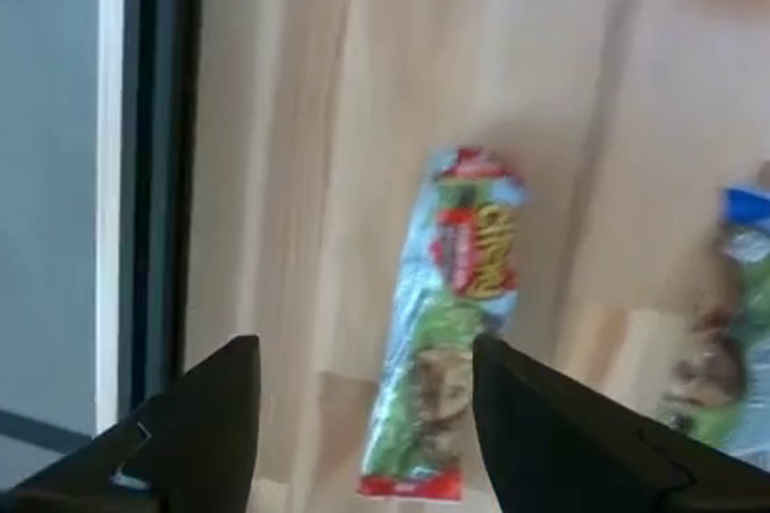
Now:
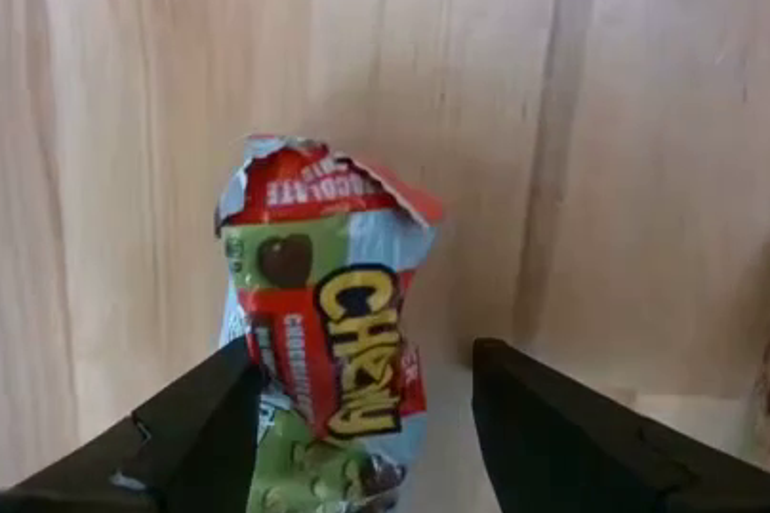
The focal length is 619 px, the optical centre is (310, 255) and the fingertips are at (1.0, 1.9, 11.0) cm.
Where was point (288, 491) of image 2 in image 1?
[443, 330]
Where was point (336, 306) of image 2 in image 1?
[484, 220]
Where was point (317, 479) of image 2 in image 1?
[459, 323]
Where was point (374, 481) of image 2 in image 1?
[489, 324]
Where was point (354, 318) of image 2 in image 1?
[491, 227]
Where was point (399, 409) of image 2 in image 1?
[503, 285]
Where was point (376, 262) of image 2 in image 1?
[505, 200]
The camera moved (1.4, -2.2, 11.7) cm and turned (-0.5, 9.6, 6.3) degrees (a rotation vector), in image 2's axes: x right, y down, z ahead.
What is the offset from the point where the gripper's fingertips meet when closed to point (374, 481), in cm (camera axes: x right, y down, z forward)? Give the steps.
Same point in image 1: (489, 324)
Lens distortion: small
Corrected for the turn = (489, 324) rotated by (0.5, -9.6, -6.3) degrees = (387, 303)
Parallax in y = 303 - 481 = -178 px
Pixels from centre = 303 - 255 = 48 px
Depth = (focal length · move down - pixels from centre · move ahead) / parallax = (619 · (-2.2) - 48 · 11.7) / (-178) = (-1361.8 - 561.6) / (-178) = -1923.4 / (-178) = 10.8 cm
Right of the camera = (x - centre x) · depth / focal length = (374 - 310) · 10.8 / 619 = 1.1 cm
Down from the camera = (y - centre y) · depth / focal length = (481 - 255) · 10.8 / 619 = 3.9 cm
From the fingertips = (right, down, depth) - fingertips = (1.1, 3.9, 10.8) - (1.0, 1.9, 11.0) = (0.1, 2.0, -0.2) cm
Between the fingers? no
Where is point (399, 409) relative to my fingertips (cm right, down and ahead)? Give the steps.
Same point in image 1: (503, 285)
Lens distortion: small
Corrected for the turn = (503, 285) rotated by (0.5, -9.6, -6.3) degrees = (396, 264)
Parallax in y = 264 - 409 = -145 px
Pixels from centre = 264 - 255 = 9 px
Depth = (focal length · move down - pixels from centre · move ahead) / parallax = (619 · (-2.2) - 9 · 11.7) / (-145) = (-1361.8 - 105.3) / (-145) = -1467.1 / (-145) = 10.1 cm
Right of the camera = (x - centre x) · depth / focal length = (399 - 310) · 10.1 / 619 = 1.5 cm
Down from the camera = (y - centre y) · depth / focal length = (409 - 255) · 10.1 / 619 = 2.5 cm
From the fingertips = (right, down, depth) - fingertips = (1.5, 2.5, 10.1) - (1.0, 1.9, 11.0) = (0.5, 0.6, -0.9) cm
Between the fingers? yes
